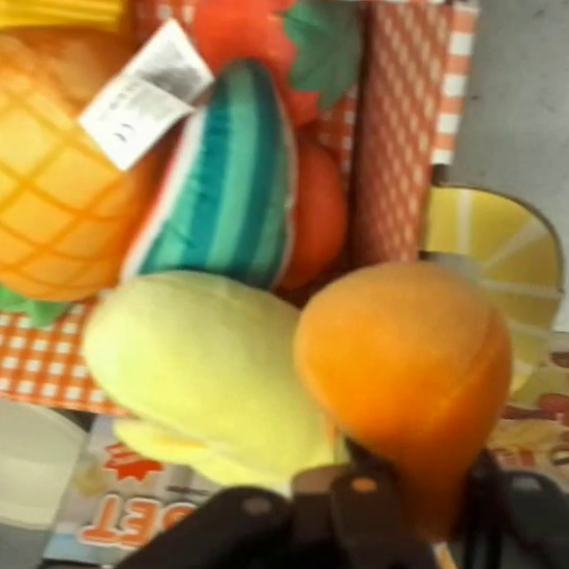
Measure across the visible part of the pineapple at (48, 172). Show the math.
Actual size ≈ 9.0 cm
Endpoints: (41, 27), (55, 301)
Size in pixels = √((55 − 41)² + (301 − 27)²) = 274 px
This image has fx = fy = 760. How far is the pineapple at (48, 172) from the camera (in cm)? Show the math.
Distance from the camera = focal length × actual size / size in pixels = 760 × 9.0 / 274 = 25.0 cm
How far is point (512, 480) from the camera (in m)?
0.128
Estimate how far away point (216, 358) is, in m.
0.220
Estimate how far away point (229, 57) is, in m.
0.235
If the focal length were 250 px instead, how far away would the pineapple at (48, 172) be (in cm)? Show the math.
Distance from the camera = focal length × actual size / size in pixels = 250 × 9.0 / 274 = 8.2 cm
